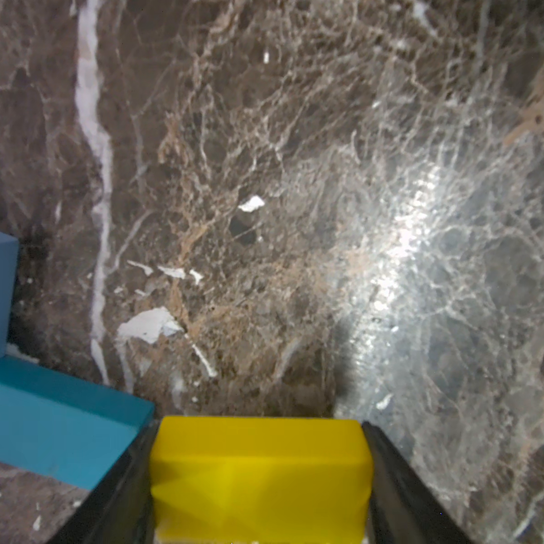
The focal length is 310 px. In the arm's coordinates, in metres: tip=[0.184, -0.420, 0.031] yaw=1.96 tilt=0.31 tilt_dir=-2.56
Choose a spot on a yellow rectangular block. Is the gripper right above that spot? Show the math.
Yellow rectangular block: pixel (261, 470)
Where the gripper would land: (260, 443)
Gap right in the picture ≈ 0.002 m
Gap up in the picture ≈ 0.004 m
Picture right, in the arm's axes = (cos(yaw), sin(yaw)) = (cos(1.96), sin(1.96)) = (-0.379, 0.925)
Picture up, in the arm's axes = (-sin(yaw), cos(yaw)) = (-0.925, -0.379)
Move = gap right * picture right + gap up * picture up = 0.002 * (-0.379, 0.925) + 0.004 * (-0.925, -0.379) = (-0.004, 0.000) m
Target = tip + move = (0.184, -0.420) + (-0.004, 0.000) = (0.180, -0.420) m
Distance to move = sqrt((-0.004)^2 + 0.000^2) = 0.004 m
Lined up (within 0.02 m)? 0.004 < 0.02, so yes
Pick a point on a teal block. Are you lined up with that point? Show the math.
Teal block: pixel (51, 424)
Where the gripper would land: (260, 443)
Gap right in the picture ≈ -0.072 m
Gap up in the picture ≈ -0.001 m
Picture right, in the arm's axes = (cos(yaw), sin(yaw)) = (cos(1.96), sin(1.96)) = (-0.379, 0.925)
Picture up, in the arm's axes = (-sin(yaw), cos(yaw)) = (-0.925, -0.379)
Move = gap right * picture right + gap up * picture up = -0.072 * (-0.379, 0.925) + (-0.001) * (-0.925, -0.379) = (0.028, -0.066) m
Target = tip + move = (0.184, -0.420) + (0.028, -0.066) = (0.212, -0.486) m
Distance to move = sqrt(0.028^2 + (-0.066)^2) = 0.072 m
Lined up (within 0.02 m)? 0.072 >= 0.02, so no
